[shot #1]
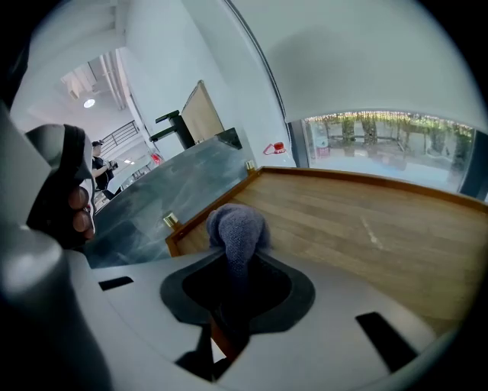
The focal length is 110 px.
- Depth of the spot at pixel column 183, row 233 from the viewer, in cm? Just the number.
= 19.1
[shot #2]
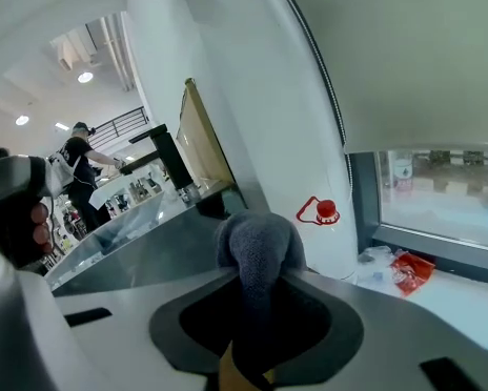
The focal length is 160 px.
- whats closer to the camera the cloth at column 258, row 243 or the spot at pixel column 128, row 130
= cloth at column 258, row 243
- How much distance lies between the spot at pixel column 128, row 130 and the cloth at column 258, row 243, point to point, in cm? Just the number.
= 669.5
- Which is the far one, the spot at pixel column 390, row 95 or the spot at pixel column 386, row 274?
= spot at pixel column 386, row 274
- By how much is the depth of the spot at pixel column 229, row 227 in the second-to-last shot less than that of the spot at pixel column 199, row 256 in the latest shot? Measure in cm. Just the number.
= 11.0
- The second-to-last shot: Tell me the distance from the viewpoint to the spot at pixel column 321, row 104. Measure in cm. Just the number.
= 27.4
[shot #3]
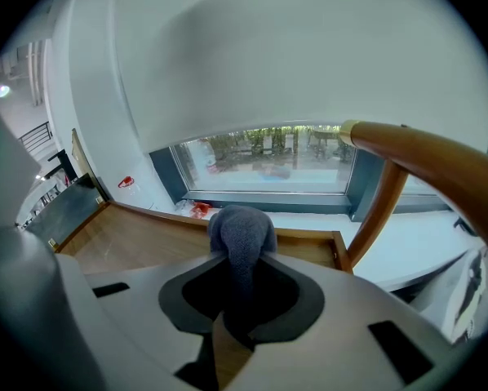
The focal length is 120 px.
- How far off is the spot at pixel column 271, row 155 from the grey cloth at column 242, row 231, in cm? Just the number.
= 54.0
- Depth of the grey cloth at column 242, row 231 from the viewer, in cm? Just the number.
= 9.5
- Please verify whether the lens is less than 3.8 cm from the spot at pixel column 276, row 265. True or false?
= false
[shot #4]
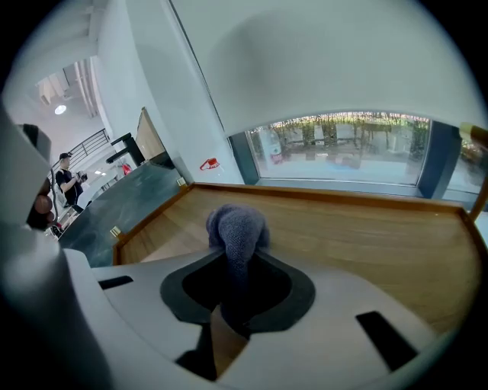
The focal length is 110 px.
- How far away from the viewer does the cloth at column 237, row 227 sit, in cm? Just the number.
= 9.2
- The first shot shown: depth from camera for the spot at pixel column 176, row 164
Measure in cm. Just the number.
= 21.1
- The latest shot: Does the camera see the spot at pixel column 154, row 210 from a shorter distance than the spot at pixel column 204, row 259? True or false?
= false
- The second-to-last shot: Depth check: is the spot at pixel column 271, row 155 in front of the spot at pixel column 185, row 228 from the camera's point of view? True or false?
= false
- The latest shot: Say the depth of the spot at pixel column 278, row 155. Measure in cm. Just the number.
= 69.5
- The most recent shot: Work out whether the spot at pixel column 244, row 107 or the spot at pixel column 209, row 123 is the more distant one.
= spot at pixel column 209, row 123
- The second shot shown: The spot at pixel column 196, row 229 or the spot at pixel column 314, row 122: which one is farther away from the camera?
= spot at pixel column 314, row 122
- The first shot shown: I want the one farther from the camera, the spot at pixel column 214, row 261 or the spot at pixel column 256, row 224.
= spot at pixel column 256, row 224
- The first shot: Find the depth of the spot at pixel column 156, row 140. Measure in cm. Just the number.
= 34.6
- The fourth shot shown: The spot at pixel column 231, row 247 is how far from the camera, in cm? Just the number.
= 8.6
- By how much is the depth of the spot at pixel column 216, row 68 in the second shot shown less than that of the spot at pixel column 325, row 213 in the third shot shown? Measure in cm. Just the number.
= 26.5
